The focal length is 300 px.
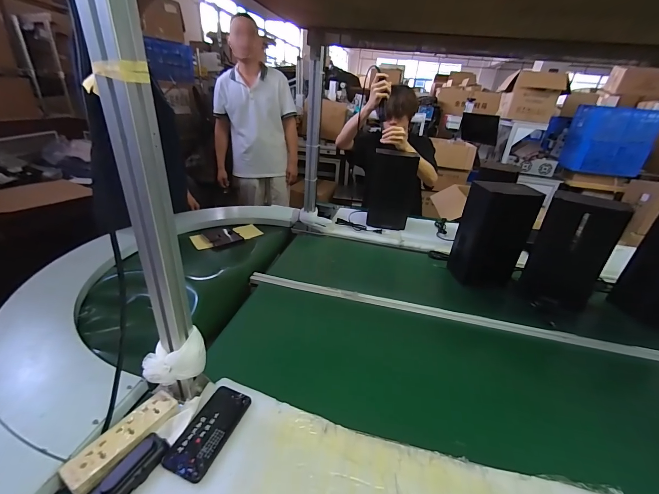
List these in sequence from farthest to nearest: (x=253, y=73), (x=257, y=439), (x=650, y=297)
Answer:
1. (x=253, y=73)
2. (x=650, y=297)
3. (x=257, y=439)

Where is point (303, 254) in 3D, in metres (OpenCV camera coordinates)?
(-0.113, 0.032, 1.294)

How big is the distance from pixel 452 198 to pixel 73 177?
244.1cm

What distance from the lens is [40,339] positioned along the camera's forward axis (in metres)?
0.697

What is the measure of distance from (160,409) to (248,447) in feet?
0.593

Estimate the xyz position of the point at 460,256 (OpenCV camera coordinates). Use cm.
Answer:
(48.5, 3.7, 111.4)

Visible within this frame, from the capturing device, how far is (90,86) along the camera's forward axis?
0.354 m

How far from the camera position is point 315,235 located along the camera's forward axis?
1346mm

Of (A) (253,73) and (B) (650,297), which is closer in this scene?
(B) (650,297)

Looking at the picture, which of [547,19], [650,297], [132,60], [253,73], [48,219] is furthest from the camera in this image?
[253,73]

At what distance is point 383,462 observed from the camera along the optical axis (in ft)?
1.711

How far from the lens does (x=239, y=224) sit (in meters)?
1.352

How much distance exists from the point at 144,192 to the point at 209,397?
0.421m

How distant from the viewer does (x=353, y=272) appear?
4.349ft

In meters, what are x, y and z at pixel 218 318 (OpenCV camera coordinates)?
(-0.331, 0.215, 0.897)

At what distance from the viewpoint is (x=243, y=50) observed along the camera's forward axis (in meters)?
1.769

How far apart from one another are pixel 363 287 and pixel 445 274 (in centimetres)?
34.6

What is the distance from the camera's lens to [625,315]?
3.516ft

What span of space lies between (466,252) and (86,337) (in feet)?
3.832

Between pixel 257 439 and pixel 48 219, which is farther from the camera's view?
pixel 48 219

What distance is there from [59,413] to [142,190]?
47.3 cm

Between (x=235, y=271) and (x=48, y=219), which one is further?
(x=48, y=219)

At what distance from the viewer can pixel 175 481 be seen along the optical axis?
47.0 cm
